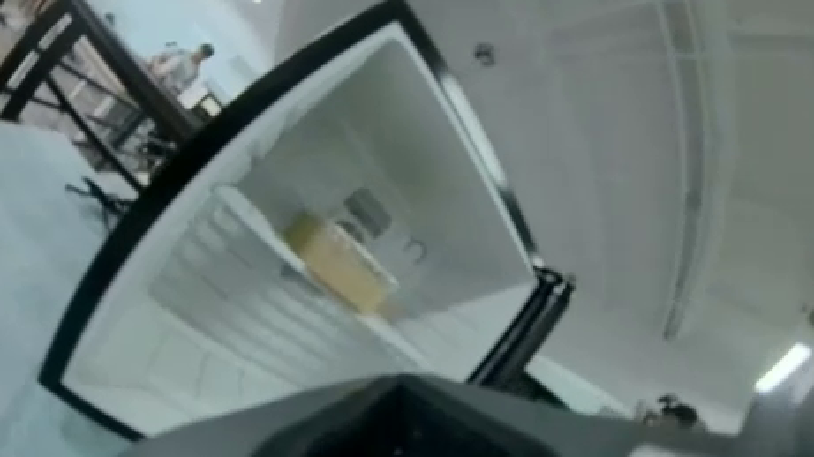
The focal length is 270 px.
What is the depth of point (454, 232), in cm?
40.1
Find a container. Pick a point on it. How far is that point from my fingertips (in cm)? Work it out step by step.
Where the fingertips would meet: pixel (412, 365), depth ≈ 11.0 cm
Container: pixel (339, 265), depth ≈ 24.6 cm
Ahead = object depth − fingertip depth = 24.6 − 11.0 = 13.6 cm
Right of the fingertips ≈ -5.9 cm
Down from the fingertips ≈ -3.2 cm
Straight-line distance = √(ahead² + right² + down²) = √(13.6² + (-5.9)² + (-3.2)²) = 15.2 cm
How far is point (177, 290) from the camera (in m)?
0.314
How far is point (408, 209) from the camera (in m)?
0.452
